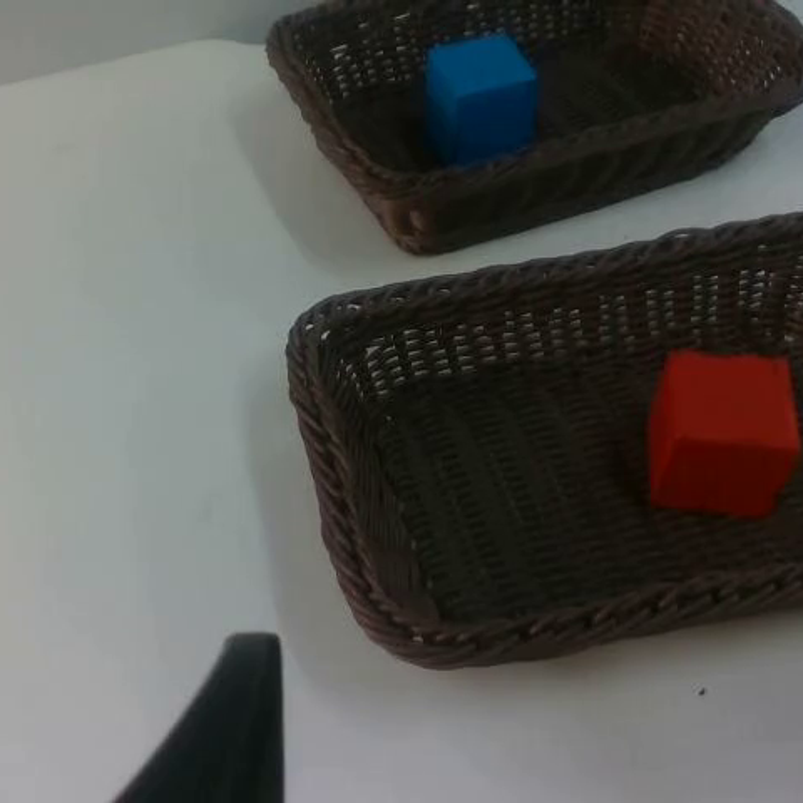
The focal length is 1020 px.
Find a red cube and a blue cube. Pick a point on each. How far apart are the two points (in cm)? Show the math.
Red cube: at (720, 429), depth ≈ 41.8 cm
Blue cube: at (482, 96), depth ≈ 57.1 cm
Gap in the image plane ≈ 19.6 cm
Depth gap = 57.1 − 41.8 = 15.3 cm
Distance = √(gap in the image plane² + depth gap²) = √(19.6² + 15.3²) = 24.9 cm
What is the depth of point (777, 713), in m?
0.405
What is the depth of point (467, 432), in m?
0.487
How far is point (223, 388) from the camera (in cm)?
53.0
